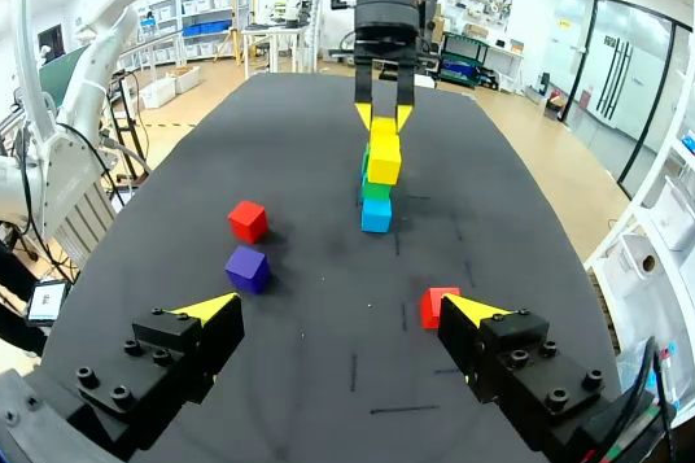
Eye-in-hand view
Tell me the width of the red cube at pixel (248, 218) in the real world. approximately 4.1 cm
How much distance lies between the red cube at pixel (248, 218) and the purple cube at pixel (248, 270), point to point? approximately 6.6 cm
